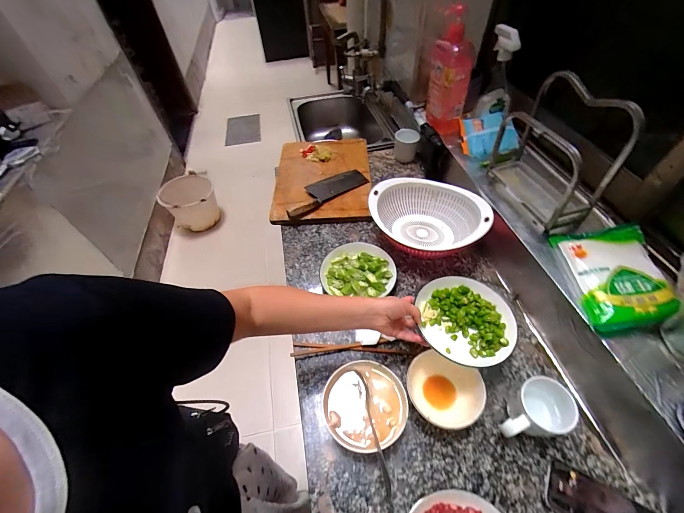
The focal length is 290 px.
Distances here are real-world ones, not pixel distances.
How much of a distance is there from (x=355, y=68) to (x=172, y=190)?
1.159 m

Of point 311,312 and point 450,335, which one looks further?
point 450,335

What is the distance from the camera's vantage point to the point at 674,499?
42.2 cm

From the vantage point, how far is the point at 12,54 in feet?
3.423

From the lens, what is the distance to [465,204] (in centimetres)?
73.7

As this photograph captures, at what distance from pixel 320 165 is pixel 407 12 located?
616 mm

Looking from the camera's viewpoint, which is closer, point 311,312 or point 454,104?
point 311,312

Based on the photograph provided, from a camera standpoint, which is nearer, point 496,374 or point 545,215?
point 496,374

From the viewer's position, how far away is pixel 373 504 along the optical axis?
45.1 cm

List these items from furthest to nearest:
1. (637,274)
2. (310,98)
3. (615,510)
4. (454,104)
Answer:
(310,98), (454,104), (637,274), (615,510)

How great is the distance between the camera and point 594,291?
49.8cm

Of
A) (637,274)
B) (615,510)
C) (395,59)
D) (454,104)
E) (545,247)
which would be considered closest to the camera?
(615,510)

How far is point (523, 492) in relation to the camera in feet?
1.479

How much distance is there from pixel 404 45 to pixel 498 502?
1.350 meters

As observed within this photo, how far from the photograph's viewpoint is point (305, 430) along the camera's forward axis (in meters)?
0.518

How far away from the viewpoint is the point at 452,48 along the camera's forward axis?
69.6cm

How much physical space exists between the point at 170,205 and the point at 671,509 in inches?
76.32

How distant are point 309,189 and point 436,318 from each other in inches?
20.78

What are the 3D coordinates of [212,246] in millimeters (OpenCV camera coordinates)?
(-820, -62, 1865)

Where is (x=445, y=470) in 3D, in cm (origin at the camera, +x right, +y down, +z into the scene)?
(16.6, 34.4, 47.4)

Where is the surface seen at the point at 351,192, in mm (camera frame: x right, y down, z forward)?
(29, -186, 857)

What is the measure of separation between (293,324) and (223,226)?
5.274ft

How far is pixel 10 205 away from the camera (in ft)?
2.919
